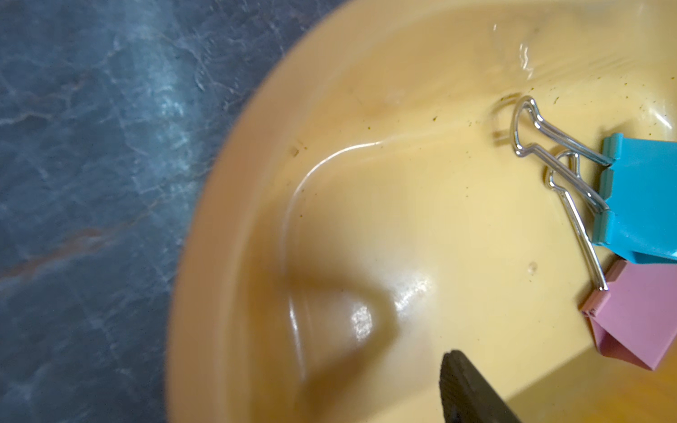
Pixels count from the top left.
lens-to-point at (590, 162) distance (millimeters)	136
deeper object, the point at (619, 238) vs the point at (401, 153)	point at (619, 238)
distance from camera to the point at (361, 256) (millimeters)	106
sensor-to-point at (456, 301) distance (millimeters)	120
